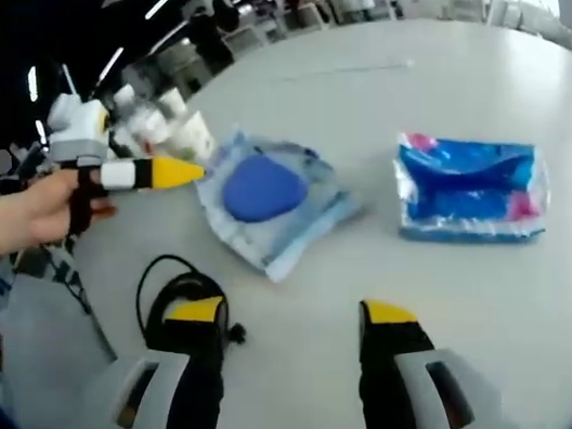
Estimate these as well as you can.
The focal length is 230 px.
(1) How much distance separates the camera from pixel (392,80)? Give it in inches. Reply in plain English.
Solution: Pixel (392,80) lies at roughly 11.5 in from the camera.
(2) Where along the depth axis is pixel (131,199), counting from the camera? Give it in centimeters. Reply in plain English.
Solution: In this image, the depth of pixel (131,199) is roughly 39.7 cm.
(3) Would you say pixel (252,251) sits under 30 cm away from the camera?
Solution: Yes.
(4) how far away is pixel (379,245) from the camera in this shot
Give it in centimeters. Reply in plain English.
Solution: In camera coordinates, pixel (379,245) has a depth of 16.0 cm.
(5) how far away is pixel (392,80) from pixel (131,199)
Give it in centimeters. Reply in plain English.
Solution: A straight line from pixel (131,199) to pixel (392,80) would be 53.5 cm long.
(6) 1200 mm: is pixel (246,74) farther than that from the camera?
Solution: No.
